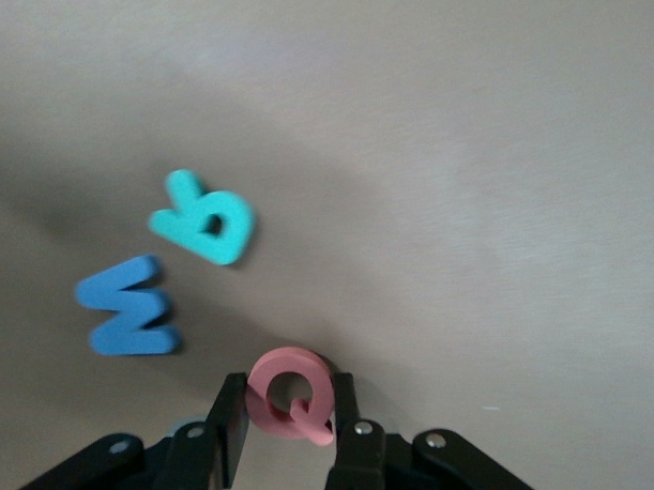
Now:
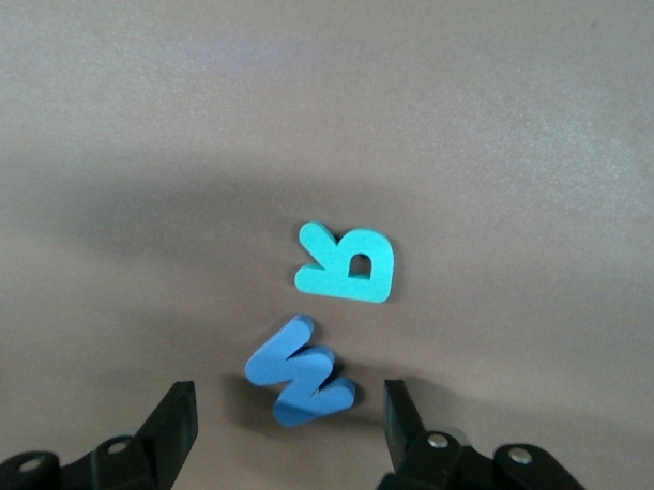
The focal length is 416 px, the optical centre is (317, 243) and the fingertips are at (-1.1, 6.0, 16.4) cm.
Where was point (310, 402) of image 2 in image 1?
[128, 338]
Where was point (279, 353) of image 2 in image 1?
[114, 283]
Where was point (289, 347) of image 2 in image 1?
[125, 280]
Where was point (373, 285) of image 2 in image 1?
[220, 246]
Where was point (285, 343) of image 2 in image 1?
[122, 276]
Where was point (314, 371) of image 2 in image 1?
[141, 310]
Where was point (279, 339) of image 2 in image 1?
[118, 270]
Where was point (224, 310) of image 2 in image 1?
[75, 226]
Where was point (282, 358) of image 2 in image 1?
[114, 288]
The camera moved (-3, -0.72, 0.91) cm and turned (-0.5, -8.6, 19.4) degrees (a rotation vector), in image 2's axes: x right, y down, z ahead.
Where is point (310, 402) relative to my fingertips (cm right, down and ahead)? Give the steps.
Match in image 1: (128, 338)
Lens distortion: small
Without the rotation = (128, 338) rotated by (0.5, 8.6, -19.4) degrees = (237, 374)
Shift in x = 237 − 310 = -73 px
Pixels from centre = 237 − 317 = -80 px
Depth = (focal length × move right − pixels from centre × move ahead) / shift = (416 × (-3) − (-80) × 0.91) / (-73) = (-1248 − (-72.8)) / (-73) = -1175.2 / (-73) = 16.1 cm
Right of the camera = (x − centre x) × depth / focal length = (310 − 317) × 16.1 / 416 = -0.3 cm
Down from the camera = (y − centre y) × depth / focal length = (402 − 243) × 16.1 / 416 = 6.2 cm
Offset = (right, down, depth) − fingertips = (-0.3, 6.2, 16.1) − (-1.1, 6.0, 16.4) = (0.8, 0.2, -0.3) cm
Between the fingers? yes
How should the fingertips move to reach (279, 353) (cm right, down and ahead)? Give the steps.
Match in image 1: (114, 283)
Lens distortion: small
Without the rotation = (114, 283) rotated by (0.5, 8.6, -19.4) degrees = (208, 329)
Shift in x = 208 − 279 = -71 px
Pixels from centre = 208 − 317 = -109 px
Depth = (focal length × move right − pixels from centre × move ahead) / shift = (416 × (-3) − (-109) × 0.91) / (-71) = (-1248 − (-99.19)) / (-71) = -1148.81 / (-71) = 16.2 cm
Right of the camera = (x − centre x) × depth / focal length = (279 − 317) × 16.2 / 416 = -1.5 cm
Down from the camera = (y − centre y) × depth / focal length = (353 − 243) × 16.2 / 416 = 4.3 cm
Offset = (right, down, depth) − fingertips = (-1.5, 4.3, 16.2) − (-1.1, 6.0, 16.4) = (-0.4, -1.7, -0.2) cm
Between the fingers? maybe
